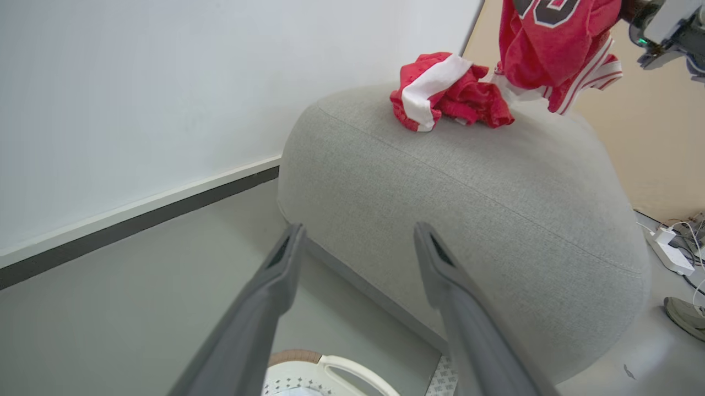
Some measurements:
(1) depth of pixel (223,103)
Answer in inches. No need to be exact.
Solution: 21 inches
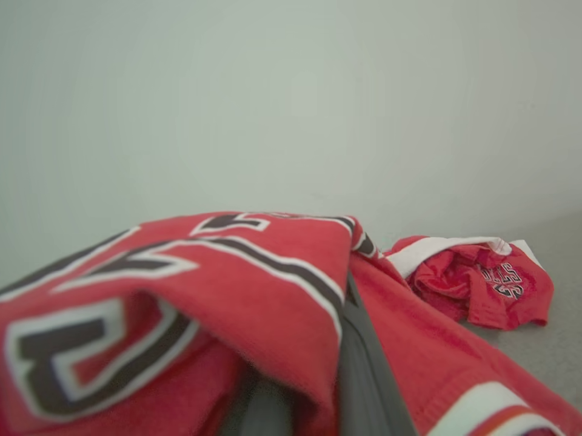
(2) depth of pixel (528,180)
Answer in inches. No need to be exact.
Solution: 27 inches
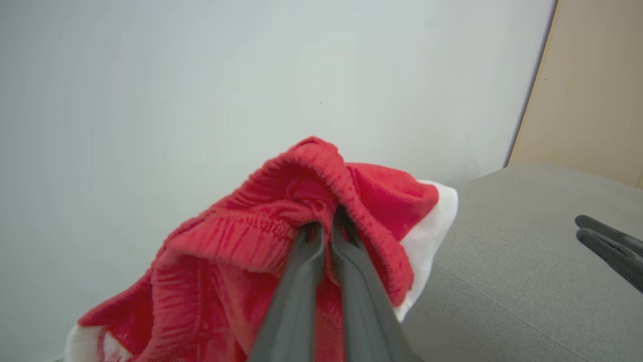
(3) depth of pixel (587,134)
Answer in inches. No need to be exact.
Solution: 43 inches
